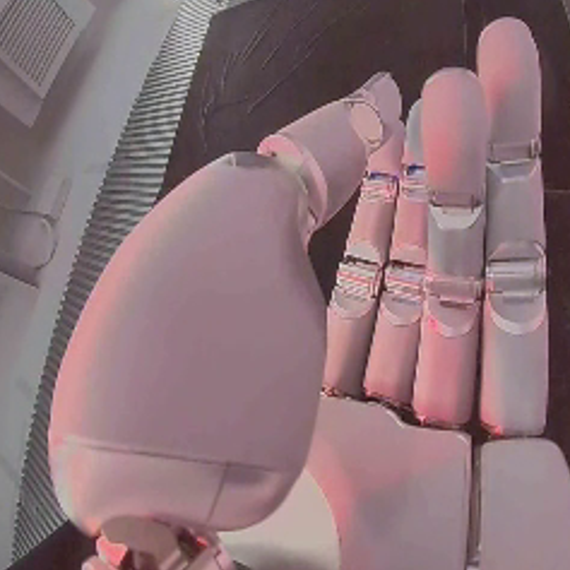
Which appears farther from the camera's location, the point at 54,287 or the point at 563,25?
the point at 54,287

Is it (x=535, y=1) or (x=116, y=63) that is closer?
(x=535, y=1)

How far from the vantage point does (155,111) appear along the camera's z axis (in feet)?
4.497

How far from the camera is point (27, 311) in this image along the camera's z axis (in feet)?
4.498

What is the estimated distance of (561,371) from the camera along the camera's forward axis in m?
0.614

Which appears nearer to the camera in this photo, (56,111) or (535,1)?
(535,1)

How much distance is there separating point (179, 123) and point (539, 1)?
4.557 ft

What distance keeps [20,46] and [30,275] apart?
92.1cm

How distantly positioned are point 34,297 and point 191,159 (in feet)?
3.438

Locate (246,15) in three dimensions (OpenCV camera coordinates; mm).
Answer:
(-180, -936, 1228)

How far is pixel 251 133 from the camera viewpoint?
1041mm

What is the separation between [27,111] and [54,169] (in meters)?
0.285

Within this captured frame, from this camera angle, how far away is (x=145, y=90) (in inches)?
56.72

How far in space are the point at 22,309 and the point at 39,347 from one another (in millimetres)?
179

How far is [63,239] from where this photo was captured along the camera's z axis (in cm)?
146.3

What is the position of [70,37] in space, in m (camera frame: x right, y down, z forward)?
(-1.240, -1.055, 1.399)

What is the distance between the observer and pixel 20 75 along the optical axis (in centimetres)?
118.2

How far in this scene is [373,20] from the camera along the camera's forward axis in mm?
928

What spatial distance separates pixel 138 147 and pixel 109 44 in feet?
2.692

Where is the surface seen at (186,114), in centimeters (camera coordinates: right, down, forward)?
(-40.8, -54.3, 122.0)

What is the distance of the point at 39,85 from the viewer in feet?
4.244
